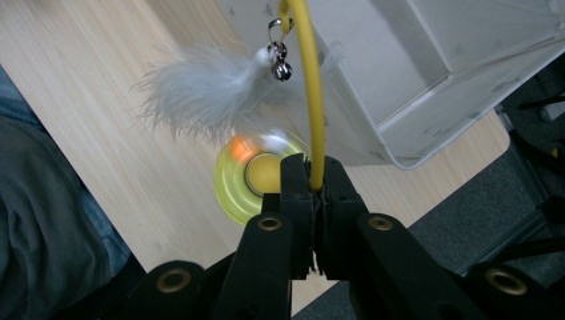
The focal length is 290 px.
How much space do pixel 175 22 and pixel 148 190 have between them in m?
0.241

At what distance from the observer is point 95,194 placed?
38.6 centimetres

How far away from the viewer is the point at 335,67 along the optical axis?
24.1cm

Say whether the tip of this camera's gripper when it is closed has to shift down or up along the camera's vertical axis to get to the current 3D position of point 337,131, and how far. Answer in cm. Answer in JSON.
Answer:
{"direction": "up", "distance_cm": 3.6}

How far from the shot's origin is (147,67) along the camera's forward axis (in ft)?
1.320

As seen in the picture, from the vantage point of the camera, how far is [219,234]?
1.351 ft

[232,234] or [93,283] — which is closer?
[232,234]

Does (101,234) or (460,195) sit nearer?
(101,234)

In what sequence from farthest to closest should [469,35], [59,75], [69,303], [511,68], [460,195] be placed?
[460,195], [69,303], [469,35], [59,75], [511,68]

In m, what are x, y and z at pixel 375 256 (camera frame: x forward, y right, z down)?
(0.061, 0.020, 0.021)

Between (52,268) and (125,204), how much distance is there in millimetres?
136

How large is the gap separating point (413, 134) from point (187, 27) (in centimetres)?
33.9

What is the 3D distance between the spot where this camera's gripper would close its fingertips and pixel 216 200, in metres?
0.321

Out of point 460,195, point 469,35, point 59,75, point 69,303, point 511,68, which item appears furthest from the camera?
point 460,195

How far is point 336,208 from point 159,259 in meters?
0.388

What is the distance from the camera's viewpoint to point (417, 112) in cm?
41.7

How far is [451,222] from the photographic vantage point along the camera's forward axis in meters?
1.162

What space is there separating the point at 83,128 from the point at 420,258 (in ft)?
1.460

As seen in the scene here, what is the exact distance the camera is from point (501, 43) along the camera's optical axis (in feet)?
1.243

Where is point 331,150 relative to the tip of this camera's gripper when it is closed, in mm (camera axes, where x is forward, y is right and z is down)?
(245, 52, -18)

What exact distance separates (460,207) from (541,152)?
0.386 meters

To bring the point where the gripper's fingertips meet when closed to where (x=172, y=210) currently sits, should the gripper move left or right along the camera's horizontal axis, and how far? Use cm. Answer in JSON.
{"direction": "left", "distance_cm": 16.1}

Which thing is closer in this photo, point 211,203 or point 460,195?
point 211,203

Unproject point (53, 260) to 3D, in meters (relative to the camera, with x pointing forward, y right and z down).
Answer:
(0.392, -0.311, 0.138)

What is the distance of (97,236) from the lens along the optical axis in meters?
0.420

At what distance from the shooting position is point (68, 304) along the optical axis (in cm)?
45.8

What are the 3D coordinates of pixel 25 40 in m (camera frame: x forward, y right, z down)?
(0.380, -0.338, -0.157)
